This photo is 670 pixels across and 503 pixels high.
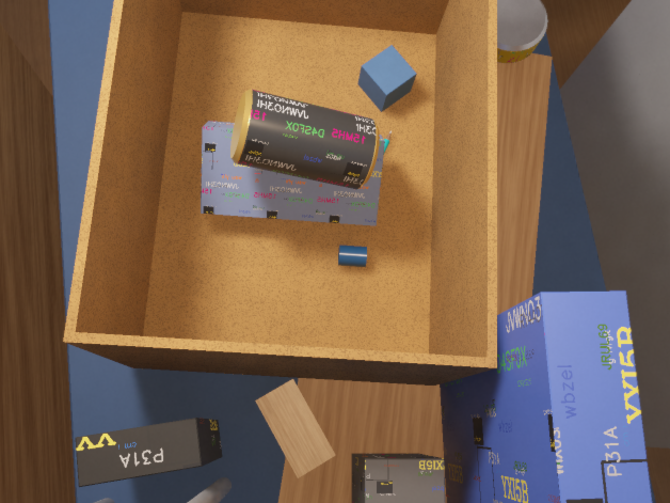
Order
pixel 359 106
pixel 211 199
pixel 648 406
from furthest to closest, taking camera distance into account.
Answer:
1. pixel 648 406
2. pixel 359 106
3. pixel 211 199

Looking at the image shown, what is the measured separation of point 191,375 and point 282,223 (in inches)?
7.02

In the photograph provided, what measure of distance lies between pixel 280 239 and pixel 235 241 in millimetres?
46

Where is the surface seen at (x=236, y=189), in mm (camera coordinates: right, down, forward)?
(-97, -61, 692)

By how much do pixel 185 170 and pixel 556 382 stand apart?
0.47 metres

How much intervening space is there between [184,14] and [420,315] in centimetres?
42.2

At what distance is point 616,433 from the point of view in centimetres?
40.6

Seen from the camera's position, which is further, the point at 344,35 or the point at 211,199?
the point at 344,35

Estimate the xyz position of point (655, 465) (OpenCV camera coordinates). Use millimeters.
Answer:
(672, 447, 1469)

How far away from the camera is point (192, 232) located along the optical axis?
0.73 meters

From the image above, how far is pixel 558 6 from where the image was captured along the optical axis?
1.72 m

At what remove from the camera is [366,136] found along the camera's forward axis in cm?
61.9

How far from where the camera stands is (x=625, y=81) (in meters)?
1.27

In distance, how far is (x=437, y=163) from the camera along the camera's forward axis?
0.74m

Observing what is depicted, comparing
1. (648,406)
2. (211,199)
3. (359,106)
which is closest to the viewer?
(211,199)

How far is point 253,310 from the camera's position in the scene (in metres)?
0.71

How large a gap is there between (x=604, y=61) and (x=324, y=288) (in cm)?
89.9

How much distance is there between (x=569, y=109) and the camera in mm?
1507

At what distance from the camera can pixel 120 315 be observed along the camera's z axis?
603 mm

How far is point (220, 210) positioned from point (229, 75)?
170 mm

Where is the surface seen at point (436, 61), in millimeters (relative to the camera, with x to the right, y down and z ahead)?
(113, -212, 785)

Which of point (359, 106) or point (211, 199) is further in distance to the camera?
point (359, 106)
